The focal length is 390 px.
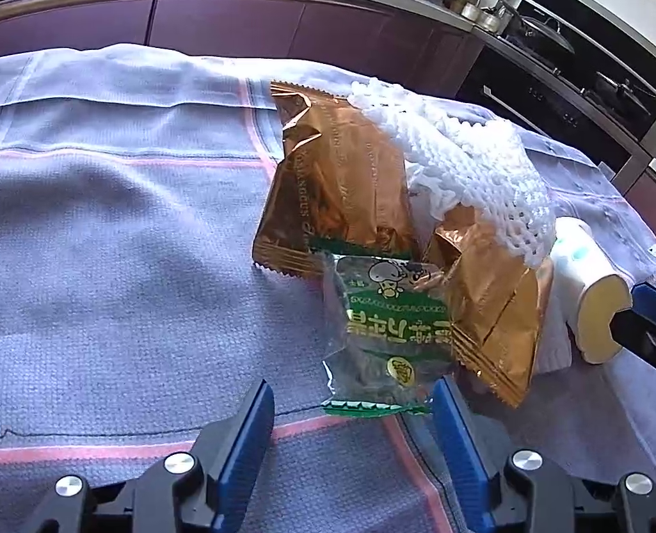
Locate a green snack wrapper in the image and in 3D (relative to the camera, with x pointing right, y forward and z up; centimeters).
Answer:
(388, 333), at (2.2, 13.9, -2.4)

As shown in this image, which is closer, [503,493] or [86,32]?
[503,493]

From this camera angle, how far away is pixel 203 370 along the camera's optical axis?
126 mm

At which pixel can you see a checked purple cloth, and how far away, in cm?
[62, 256], 13.2 cm

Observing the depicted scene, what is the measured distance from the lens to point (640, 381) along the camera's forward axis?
0.215 m

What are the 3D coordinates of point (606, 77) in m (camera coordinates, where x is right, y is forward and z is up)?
(1.130, 1.187, 0.807)

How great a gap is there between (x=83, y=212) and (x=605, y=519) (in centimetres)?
20.6

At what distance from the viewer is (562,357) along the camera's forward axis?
6.96 inches

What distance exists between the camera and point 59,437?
0.291 ft

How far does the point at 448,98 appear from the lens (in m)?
1.491

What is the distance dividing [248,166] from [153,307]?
0.108 m

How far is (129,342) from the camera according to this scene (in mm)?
122

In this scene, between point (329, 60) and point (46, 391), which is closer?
point (46, 391)

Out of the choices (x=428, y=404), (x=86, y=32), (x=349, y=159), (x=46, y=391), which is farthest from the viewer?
(x=86, y=32)

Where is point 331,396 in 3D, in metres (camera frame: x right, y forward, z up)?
(0.001, 0.125, -0.043)

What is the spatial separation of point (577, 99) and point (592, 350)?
1.499 metres

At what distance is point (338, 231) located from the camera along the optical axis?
15.9 centimetres

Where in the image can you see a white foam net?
(478, 173)

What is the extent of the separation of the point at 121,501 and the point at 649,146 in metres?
1.934

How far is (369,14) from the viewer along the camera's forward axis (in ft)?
2.732
